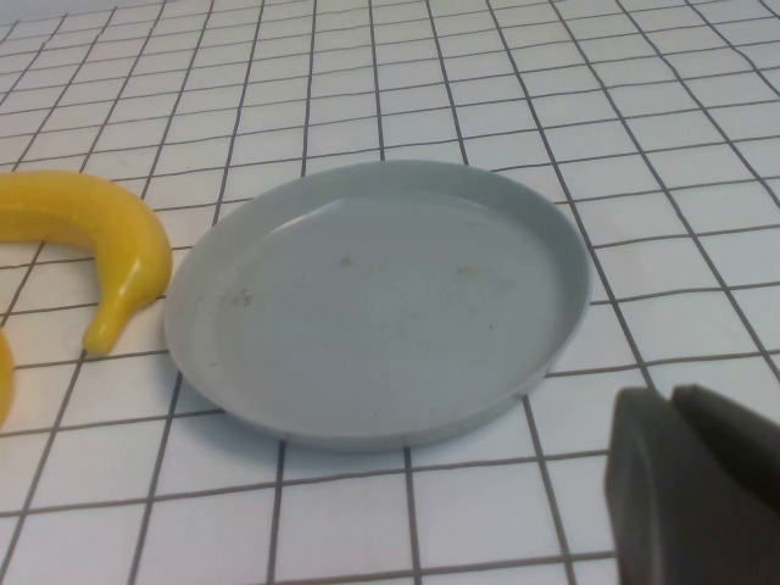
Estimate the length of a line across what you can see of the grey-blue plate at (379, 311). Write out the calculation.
True size ~ 18.4 cm
Opposite edges: (165, 305), (588, 305)
Size in the image = 588 - 165 = 423 px
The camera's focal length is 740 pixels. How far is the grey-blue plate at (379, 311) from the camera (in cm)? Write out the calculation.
Distance from the camera = focal length * true size / size in the image = 740 * 18.4 / 423 = 32.2 cm
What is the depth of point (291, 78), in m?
0.538
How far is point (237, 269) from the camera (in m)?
0.370
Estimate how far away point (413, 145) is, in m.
0.449
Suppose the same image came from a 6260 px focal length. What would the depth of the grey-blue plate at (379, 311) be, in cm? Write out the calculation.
Distance from the camera = focal length * true size / size in the image = 6260 * 18.4 / 423 = 272.3 cm
